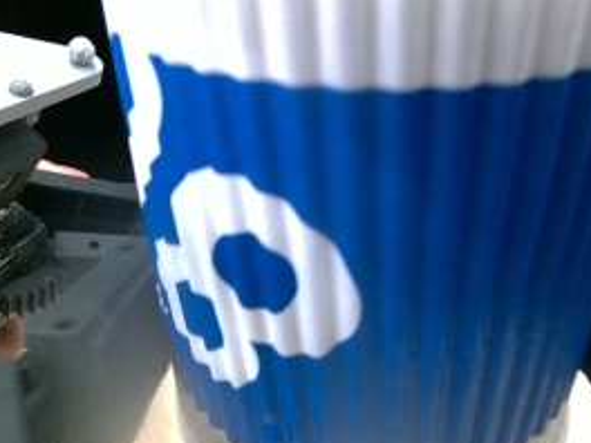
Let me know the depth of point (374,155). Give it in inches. The depth is 1.8 in.
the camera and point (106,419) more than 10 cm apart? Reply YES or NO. NO
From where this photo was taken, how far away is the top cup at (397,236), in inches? It's 2.0 in away.
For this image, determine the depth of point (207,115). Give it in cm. Close to 5.0 cm.
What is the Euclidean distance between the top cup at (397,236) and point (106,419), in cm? About 4.6 cm.
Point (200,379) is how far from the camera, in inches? About 2.8 in from the camera.
